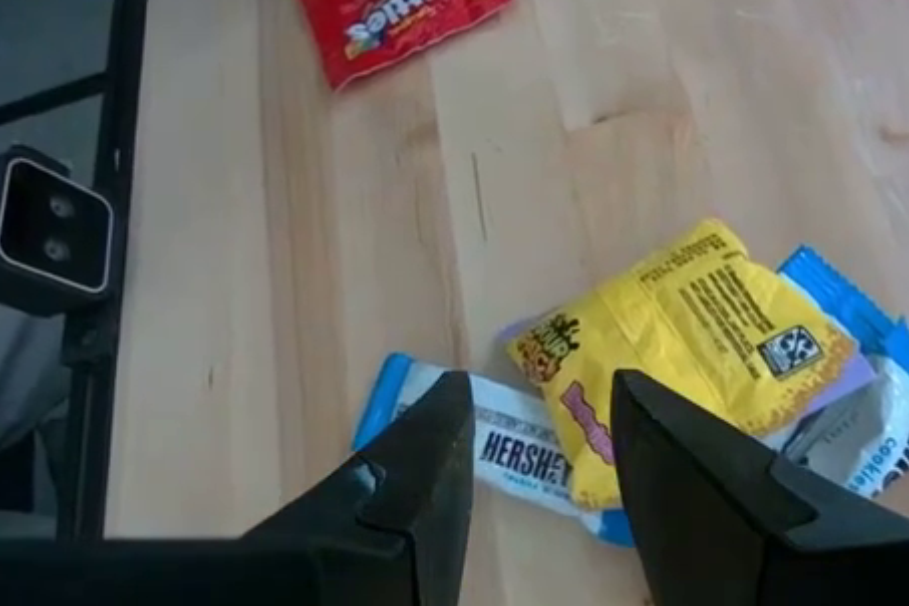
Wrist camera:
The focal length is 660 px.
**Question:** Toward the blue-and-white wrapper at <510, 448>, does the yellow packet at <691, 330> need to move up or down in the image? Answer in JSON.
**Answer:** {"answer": "down"}

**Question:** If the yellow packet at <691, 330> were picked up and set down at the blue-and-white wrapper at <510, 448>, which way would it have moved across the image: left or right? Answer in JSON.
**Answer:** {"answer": "left"}

